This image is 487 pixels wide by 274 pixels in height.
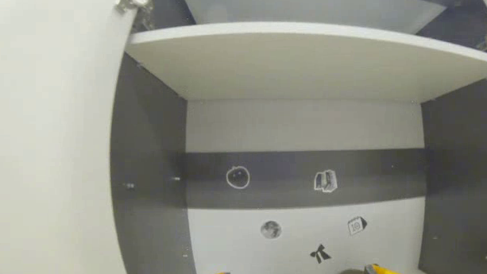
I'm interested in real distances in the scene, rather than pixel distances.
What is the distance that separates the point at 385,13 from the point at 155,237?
1.938ft

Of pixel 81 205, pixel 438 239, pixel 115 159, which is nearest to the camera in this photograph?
pixel 81 205

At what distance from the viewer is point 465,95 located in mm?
319

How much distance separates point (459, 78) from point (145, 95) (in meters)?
0.485

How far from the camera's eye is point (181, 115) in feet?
1.575

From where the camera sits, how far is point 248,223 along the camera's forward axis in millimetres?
462

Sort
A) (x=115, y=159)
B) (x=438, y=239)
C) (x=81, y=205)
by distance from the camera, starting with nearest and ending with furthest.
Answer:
(x=81, y=205) < (x=115, y=159) < (x=438, y=239)

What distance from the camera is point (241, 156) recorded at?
48.7 cm

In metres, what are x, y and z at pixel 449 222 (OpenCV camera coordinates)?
(0.390, 0.190, 0.341)

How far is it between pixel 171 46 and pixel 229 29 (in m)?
0.072

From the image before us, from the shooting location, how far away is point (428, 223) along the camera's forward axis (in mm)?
412

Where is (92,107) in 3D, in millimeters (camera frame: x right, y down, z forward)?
(-129, -28, 185)

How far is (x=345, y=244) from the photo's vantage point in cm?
43.2

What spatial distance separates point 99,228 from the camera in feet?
0.587

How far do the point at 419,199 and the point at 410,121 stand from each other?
196mm

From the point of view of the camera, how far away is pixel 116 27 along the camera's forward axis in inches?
7.97

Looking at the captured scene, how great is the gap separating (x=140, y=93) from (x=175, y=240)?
26.8 centimetres

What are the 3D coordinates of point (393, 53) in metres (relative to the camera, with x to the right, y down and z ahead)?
(0.181, -0.122, 0.259)

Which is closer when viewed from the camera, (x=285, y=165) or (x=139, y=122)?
(x=139, y=122)

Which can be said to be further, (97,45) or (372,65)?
(372,65)

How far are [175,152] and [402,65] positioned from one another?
39.8 centimetres

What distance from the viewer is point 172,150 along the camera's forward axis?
42.5 cm

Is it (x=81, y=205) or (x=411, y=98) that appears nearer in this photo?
(x=81, y=205)
